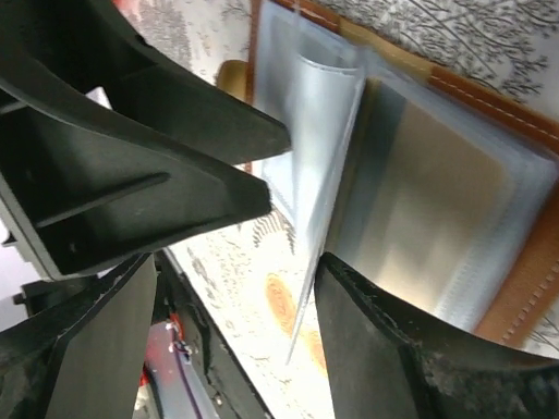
[INFO] the beige card @ (423, 195) observed depth: 143 millimeters
[INFO] point (517, 249) depth from viewpoint: 127 millimeters
[INFO] point (50, 297) depth (from camera): 424 millimeters
[INFO] relative depth point (203, 393) wrt point (410, 335): 431 millimeters
[INFO] point (523, 49)/point (284, 59) farther from lens: point (284, 59)
[INFO] point (439, 49) distance from lens: 137 millimeters
